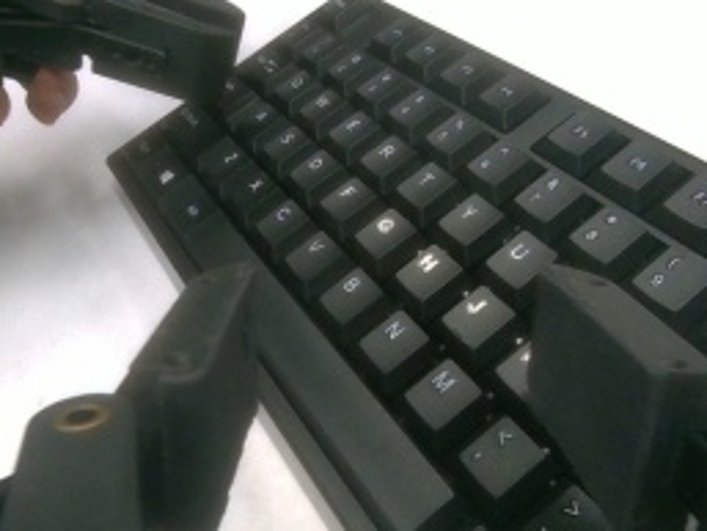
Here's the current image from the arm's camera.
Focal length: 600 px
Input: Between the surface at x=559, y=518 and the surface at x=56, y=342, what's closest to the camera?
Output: the surface at x=559, y=518
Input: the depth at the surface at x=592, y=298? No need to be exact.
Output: 9 centimetres
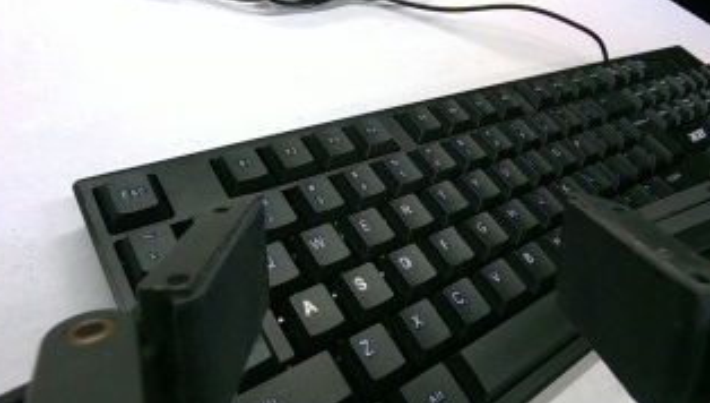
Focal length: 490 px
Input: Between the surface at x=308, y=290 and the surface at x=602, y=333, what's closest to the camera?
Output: the surface at x=602, y=333
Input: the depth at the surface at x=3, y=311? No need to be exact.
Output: 15 centimetres
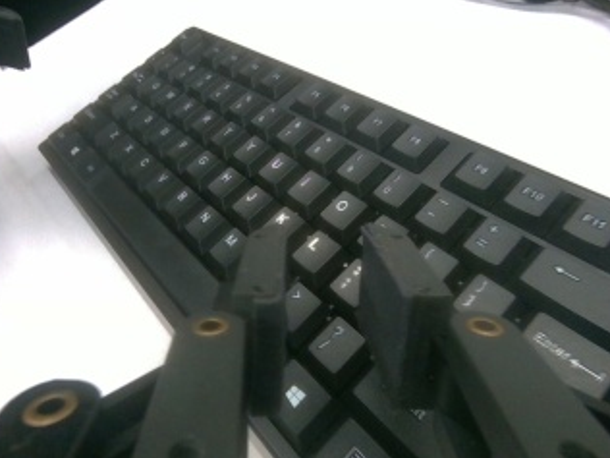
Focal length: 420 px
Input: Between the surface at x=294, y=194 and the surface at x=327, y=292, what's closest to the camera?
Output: the surface at x=327, y=292
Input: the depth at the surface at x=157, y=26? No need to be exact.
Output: 33 centimetres
